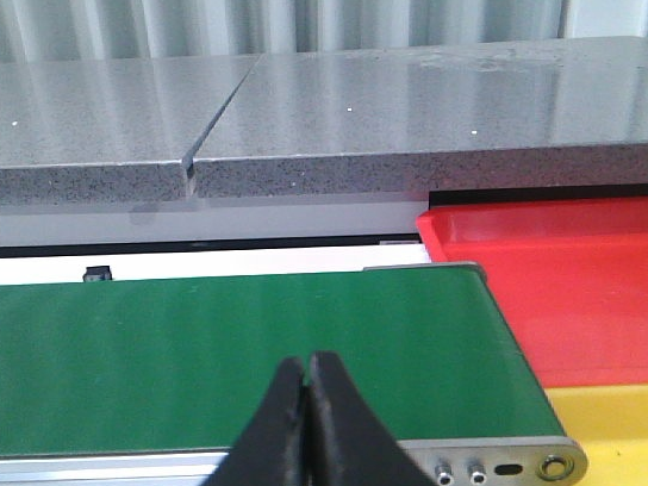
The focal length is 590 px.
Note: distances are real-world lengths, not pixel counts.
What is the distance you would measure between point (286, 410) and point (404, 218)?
0.49 meters

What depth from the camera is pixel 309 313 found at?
343mm

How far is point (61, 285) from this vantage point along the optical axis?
1.242 feet

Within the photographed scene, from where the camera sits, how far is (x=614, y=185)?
0.55 meters

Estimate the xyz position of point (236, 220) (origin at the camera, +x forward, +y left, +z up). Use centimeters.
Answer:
(56.7, 8.5, 2.1)

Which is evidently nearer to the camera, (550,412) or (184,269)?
(550,412)

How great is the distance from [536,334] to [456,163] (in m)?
0.17

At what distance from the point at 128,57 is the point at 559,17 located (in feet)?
2.66

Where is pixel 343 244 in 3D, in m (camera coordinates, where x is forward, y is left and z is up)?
(0.581, -0.019, -0.002)

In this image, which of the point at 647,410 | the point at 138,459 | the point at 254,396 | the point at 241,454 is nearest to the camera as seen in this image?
the point at 241,454

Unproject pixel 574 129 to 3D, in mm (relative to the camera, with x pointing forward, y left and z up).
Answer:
(562, -234, 107)

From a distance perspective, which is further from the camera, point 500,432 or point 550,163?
point 550,163

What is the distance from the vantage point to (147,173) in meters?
0.53

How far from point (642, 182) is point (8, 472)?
0.53 m

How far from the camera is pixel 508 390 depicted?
0.28m

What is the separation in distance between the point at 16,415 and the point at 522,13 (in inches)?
42.79

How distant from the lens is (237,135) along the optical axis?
59.2cm

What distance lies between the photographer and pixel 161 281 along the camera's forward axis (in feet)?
1.25

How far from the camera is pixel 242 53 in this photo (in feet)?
3.67

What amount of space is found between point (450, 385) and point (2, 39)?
119.8 cm

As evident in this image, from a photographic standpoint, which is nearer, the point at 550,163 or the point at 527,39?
the point at 550,163

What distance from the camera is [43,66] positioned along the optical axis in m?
1.05

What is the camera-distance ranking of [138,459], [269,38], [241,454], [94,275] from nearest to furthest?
[241,454] < [138,459] < [94,275] < [269,38]
